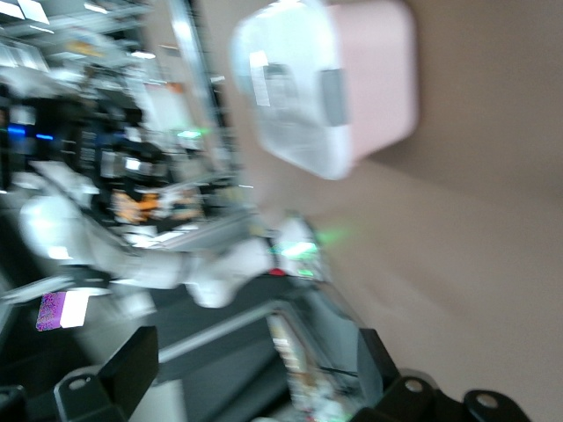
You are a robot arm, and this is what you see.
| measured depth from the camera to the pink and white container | 0.418 m |
